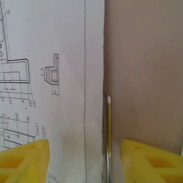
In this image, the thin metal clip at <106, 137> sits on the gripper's right.
